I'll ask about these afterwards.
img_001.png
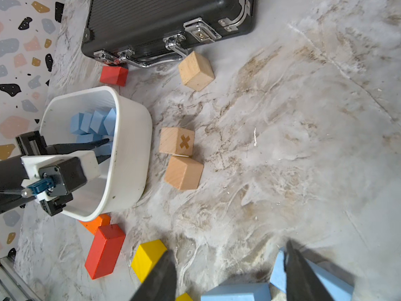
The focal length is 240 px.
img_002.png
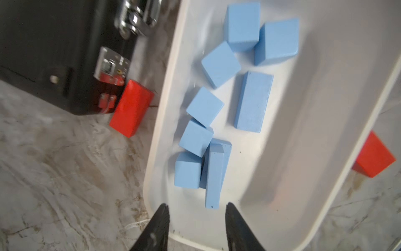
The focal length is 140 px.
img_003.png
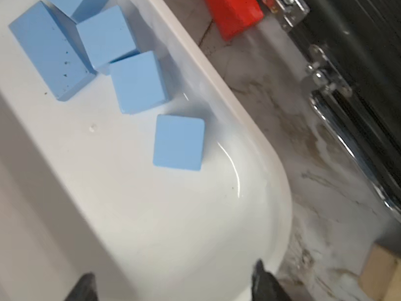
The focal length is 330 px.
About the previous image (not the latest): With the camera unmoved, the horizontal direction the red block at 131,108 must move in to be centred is right.
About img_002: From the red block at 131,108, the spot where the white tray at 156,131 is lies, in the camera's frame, 44mm right, 24mm down and 49mm back.
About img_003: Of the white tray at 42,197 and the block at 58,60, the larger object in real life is the white tray.
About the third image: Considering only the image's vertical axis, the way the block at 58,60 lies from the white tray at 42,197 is up.
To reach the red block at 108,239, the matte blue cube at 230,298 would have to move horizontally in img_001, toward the left.
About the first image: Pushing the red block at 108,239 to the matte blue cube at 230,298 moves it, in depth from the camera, closer
